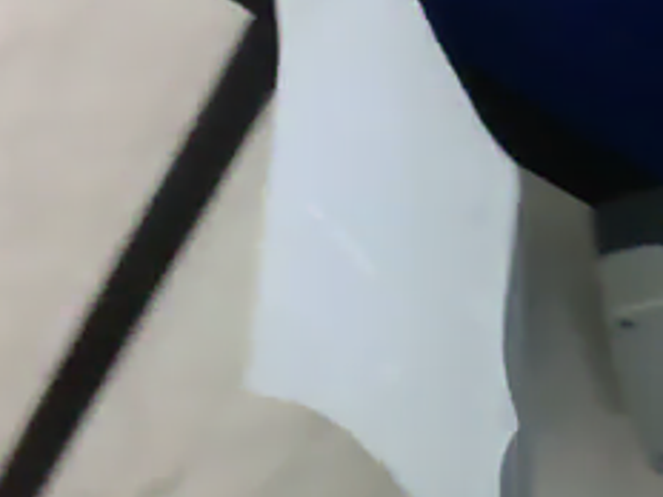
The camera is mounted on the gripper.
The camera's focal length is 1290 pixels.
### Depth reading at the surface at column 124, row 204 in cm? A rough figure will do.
52

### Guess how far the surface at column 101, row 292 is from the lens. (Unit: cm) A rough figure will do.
54

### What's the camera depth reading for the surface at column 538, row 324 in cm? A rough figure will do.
53

